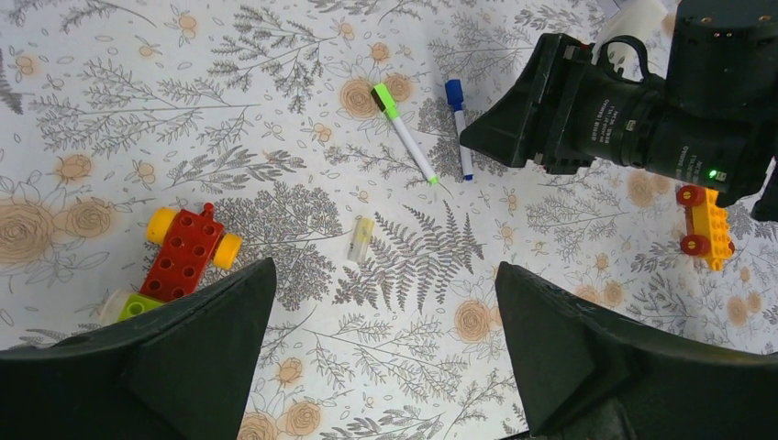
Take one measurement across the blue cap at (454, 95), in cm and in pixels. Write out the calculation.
Actual size ≈ 3.0 cm
Edges: (452, 80), (457, 110)
Size in the image = √((457 − 452)² + (110 − 80)²) = 30 px
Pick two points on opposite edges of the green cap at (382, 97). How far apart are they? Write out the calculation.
Actual size ≈ 3.4 cm
Edges: (376, 85), (394, 119)
Size in the image = √((394 − 376)² + (119 − 85)²) = 38 px
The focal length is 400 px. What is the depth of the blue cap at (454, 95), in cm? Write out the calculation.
Distance from the camera = focal length × actual size ÷ size in the image = 400 × 3.0 ÷ 30 = 40.0 cm
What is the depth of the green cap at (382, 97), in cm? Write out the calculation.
Distance from the camera = focal length × actual size ÷ size in the image = 400 × 3.4 ÷ 38 = 35.8 cm
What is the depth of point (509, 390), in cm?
38.4
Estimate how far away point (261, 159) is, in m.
0.332
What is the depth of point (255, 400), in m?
0.305
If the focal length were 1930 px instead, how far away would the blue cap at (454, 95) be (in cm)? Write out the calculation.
Distance from the camera = focal length × actual size ÷ size in the image = 1930 × 3.0 ÷ 30 = 193.0 cm
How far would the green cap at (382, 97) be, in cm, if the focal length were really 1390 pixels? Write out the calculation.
Distance from the camera = focal length × actual size ÷ size in the image = 1390 × 3.4 ÷ 38 = 124.4 cm
